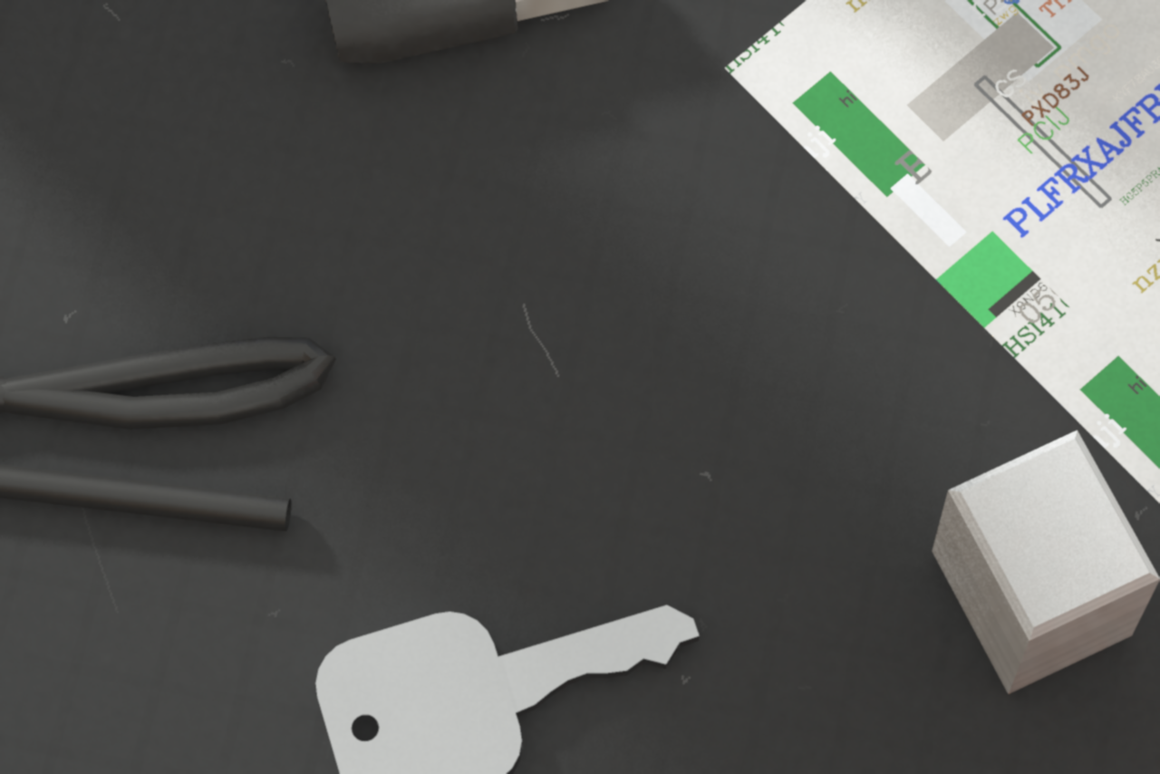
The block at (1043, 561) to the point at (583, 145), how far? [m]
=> 0.104 m
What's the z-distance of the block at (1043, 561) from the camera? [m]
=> 0.458 m
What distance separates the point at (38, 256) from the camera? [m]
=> 0.511 m
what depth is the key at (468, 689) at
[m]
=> 0.482 m
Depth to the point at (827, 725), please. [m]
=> 0.483 m
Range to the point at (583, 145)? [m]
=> 0.515 m
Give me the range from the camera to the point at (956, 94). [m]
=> 0.516 m
